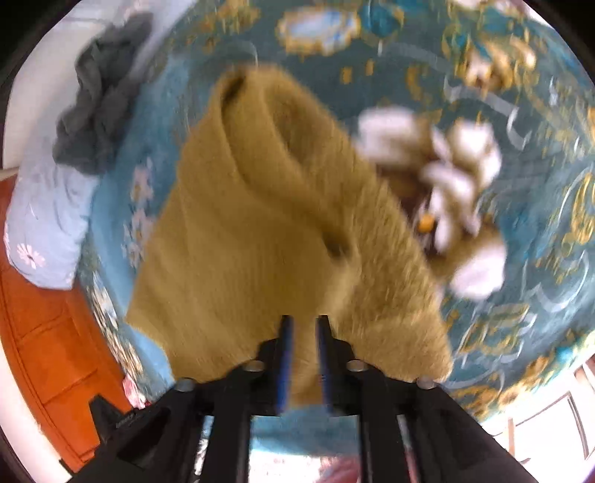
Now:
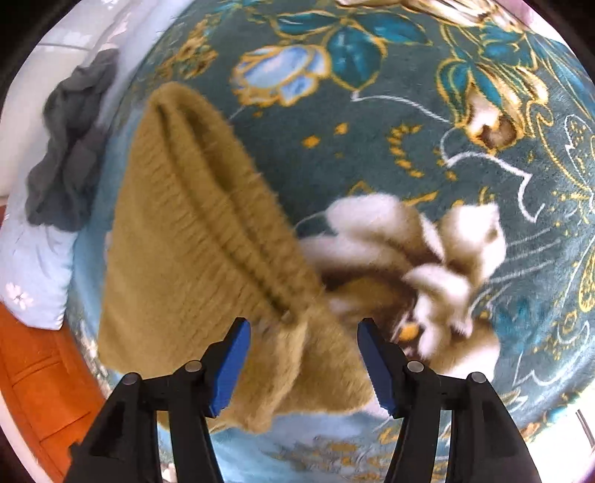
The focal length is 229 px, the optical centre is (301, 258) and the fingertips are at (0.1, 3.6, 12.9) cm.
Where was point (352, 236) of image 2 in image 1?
[378, 137]
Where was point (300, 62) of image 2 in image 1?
[336, 22]
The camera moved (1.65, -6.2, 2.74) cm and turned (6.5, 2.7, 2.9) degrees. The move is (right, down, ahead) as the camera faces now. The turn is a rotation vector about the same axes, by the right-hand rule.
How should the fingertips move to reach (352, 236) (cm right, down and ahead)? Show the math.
In image 1: (378, 137)
Lens distortion: too large to triangulate
Estimated depth ~ 14.2 cm
Right of the camera = (x - centre x) * depth / focal length = (352 - 301) * 14.2 / 229 = 3.2 cm
Down from the camera = (y - centre y) * depth / focal length = (236 - 258) * 14.2 / 229 = -1.4 cm
Offset = (right, down, depth) - fingertips = (3.2, -1.4, 14.2) - (0.1, 3.6, 12.9) = (3.1, -5.0, 1.3) cm
Between the fingers? no
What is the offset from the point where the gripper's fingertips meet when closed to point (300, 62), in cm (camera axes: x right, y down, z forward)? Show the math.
In image 1: (336, 22)
Lens distortion: too large to triangulate
Estimated depth ~ 12.9 cm
Right of the camera ~ 0.0 cm
Down from the camera ~ -15.1 cm
Offset = (right, down, depth) - fingertips = (0.0, -15.1, 12.9) - (0.1, 3.6, 12.9) = (-0.1, -18.7, 0.0) cm
Between the fingers? no
